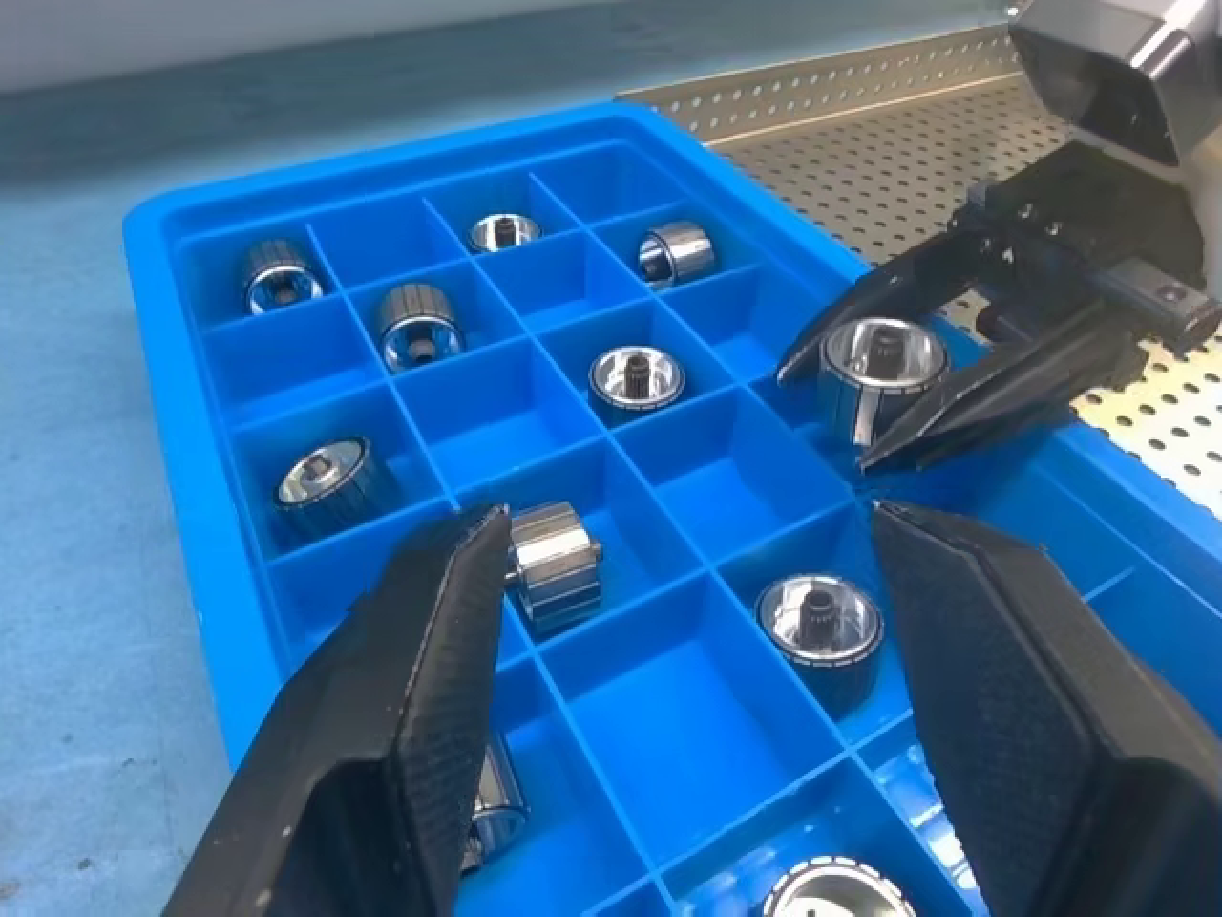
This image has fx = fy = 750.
For someone facing the lens head-on, which arm, left or right, could reach the metal roller @ 881,363 without crossing their body? Left.
If the picture were gradually cropped from its right side, which of the ribbed silver roller @ 417,323 or the metal roller @ 881,363 would survive longer? The ribbed silver roller.
